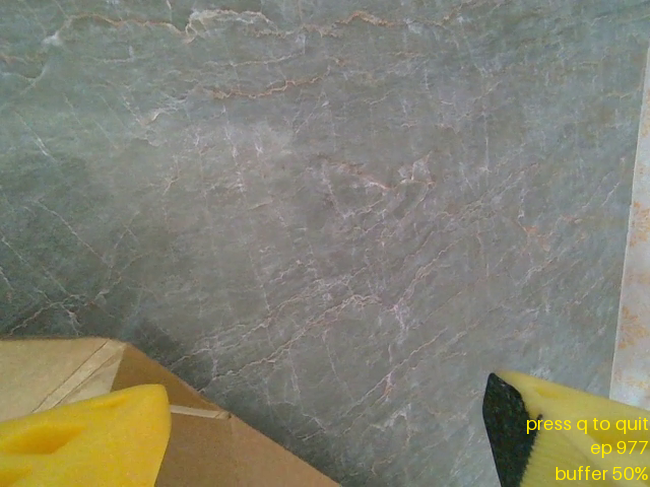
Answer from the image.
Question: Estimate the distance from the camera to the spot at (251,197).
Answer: 0.182 metres

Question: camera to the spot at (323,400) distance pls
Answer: 0.221 metres

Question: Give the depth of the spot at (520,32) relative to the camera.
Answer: 0.283 metres

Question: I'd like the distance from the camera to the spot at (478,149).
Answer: 0.272 metres

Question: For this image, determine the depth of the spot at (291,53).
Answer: 0.185 metres

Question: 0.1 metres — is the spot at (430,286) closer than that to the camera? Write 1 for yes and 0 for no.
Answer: 0

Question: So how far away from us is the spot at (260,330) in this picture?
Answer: 0.193 metres

